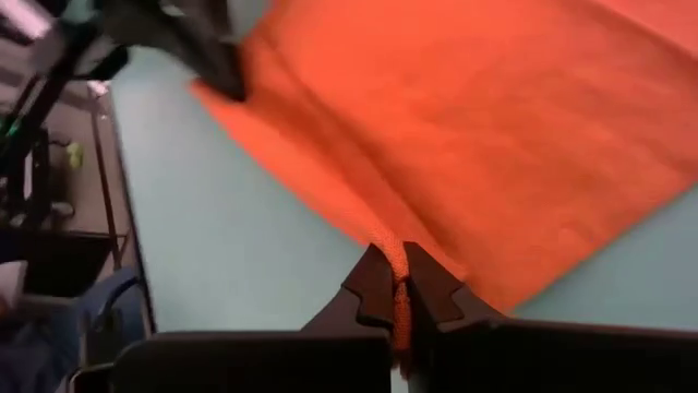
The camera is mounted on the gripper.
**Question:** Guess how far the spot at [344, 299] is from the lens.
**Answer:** 68 millimetres

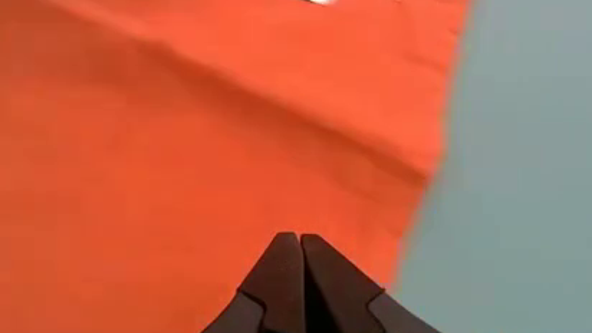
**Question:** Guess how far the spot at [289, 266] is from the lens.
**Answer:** 84 millimetres

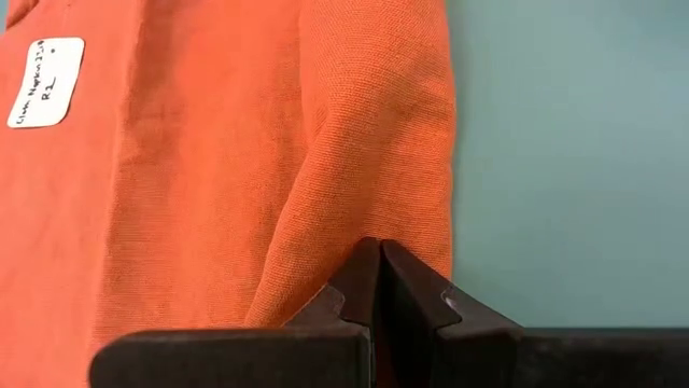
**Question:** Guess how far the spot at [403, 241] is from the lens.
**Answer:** 109 millimetres

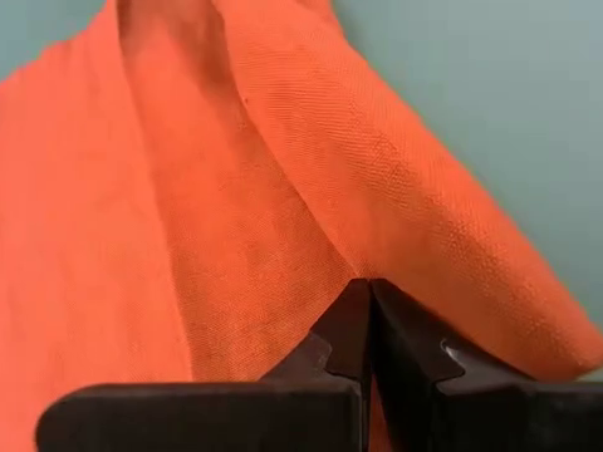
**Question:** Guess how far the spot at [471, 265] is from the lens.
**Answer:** 91 millimetres

